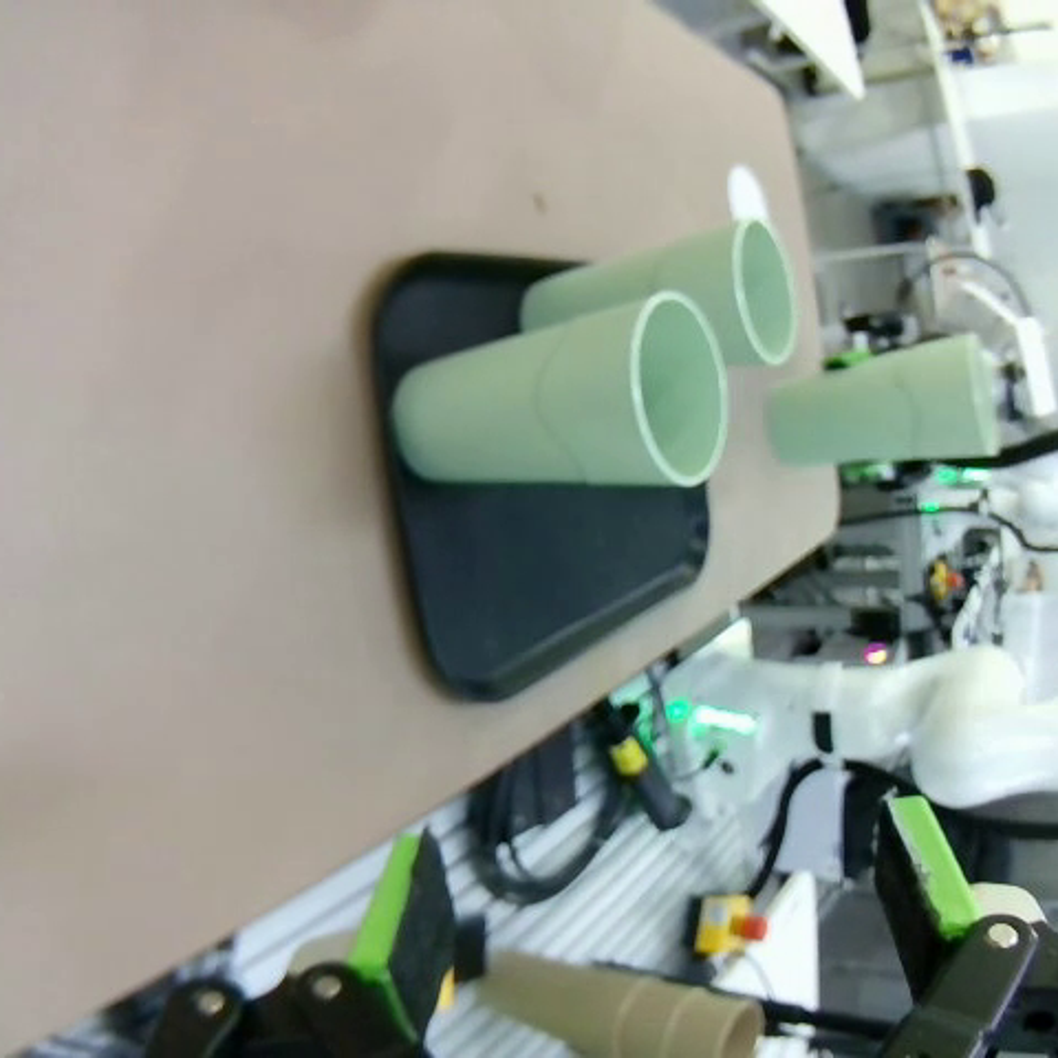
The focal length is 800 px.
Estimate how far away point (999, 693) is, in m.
0.765
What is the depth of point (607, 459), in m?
0.345
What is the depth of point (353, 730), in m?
0.391
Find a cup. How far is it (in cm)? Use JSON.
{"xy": [732, 270], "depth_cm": 40.2}
